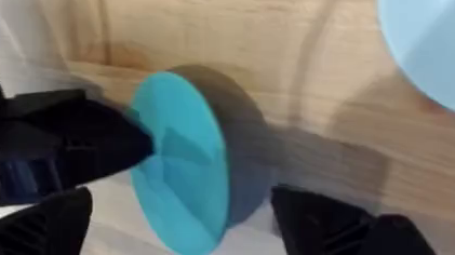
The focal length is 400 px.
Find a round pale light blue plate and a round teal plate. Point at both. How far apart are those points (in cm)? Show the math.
Round pale light blue plate: at (449, 16), depth ~ 16.1 cm
Round teal plate: at (179, 177), depth ~ 24.3 cm
Difference in the image plane ~ 12.9 cm
Depth difference = 24.3 - 16.1 = 8.2 cm
Total distance = sqrt(difference in the image plane**2 + depth difference**2) = sqrt(12.9**2 + 8.2**2) = 15.3 cm
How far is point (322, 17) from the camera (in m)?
0.19
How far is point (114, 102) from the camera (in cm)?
28.8
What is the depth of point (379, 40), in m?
0.18
